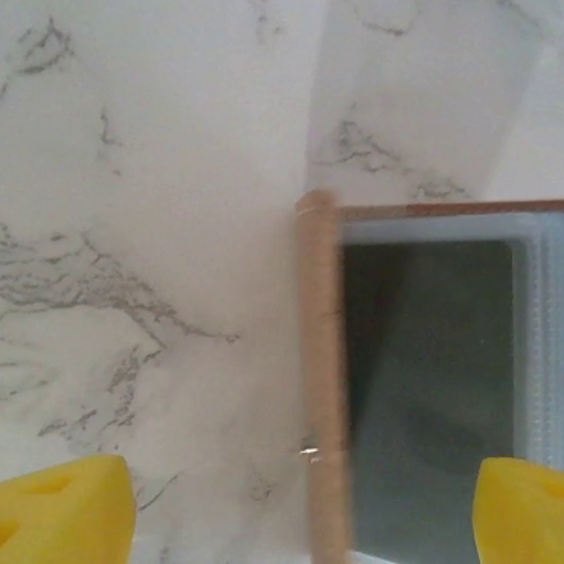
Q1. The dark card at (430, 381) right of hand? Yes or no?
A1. yes

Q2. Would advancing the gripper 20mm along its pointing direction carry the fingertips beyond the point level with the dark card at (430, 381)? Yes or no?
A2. no

